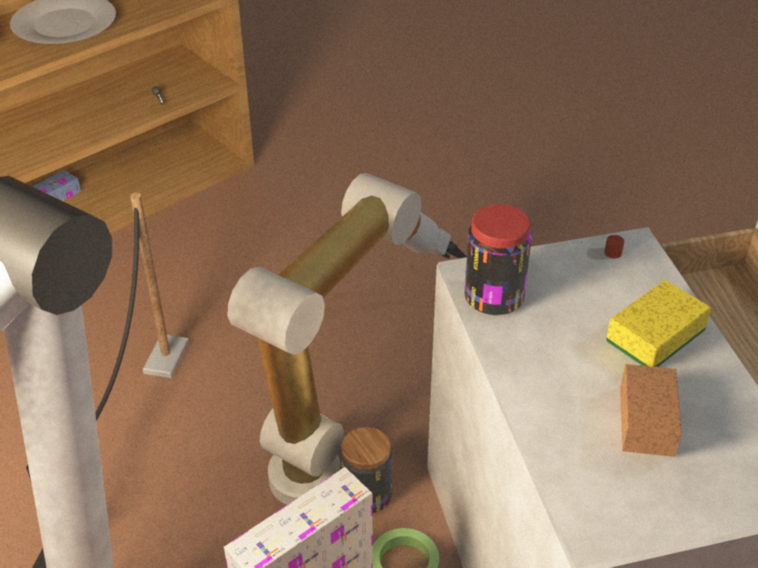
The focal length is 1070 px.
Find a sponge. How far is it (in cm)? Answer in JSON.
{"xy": [658, 325], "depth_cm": 133.3}
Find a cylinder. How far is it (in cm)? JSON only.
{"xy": [614, 246], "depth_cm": 147.5}
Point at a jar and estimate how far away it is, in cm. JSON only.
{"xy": [369, 463], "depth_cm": 162.5}
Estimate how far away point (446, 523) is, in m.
1.698
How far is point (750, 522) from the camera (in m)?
1.163
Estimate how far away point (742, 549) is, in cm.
116.6
